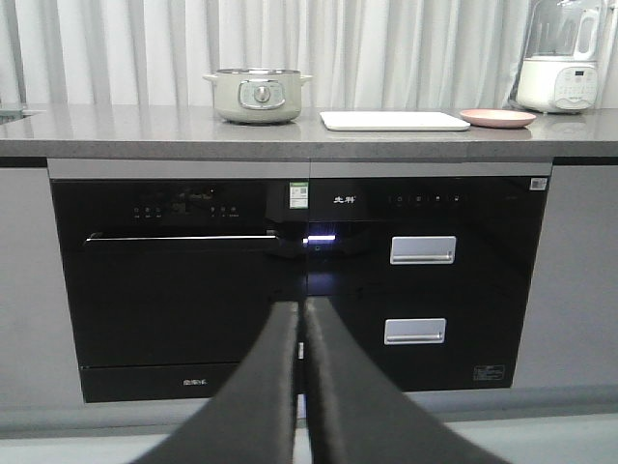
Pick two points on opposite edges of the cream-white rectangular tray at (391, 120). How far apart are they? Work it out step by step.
True size ≈ 37.4 cm
Edge pixels: (323, 120), (462, 120)
Size in the image = 462 - 323 = 139 px
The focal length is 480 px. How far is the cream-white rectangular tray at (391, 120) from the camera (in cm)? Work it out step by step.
Distance from the camera = focal length × true size / size in the image = 480 × 37.4 / 139 = 129.2 cm
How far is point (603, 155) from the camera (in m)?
1.14
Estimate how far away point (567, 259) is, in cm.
124.4
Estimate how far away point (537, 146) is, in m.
1.13
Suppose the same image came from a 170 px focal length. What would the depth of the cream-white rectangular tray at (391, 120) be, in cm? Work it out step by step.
Distance from the camera = focal length × true size / size in the image = 170 × 37.4 / 139 = 45.7 cm
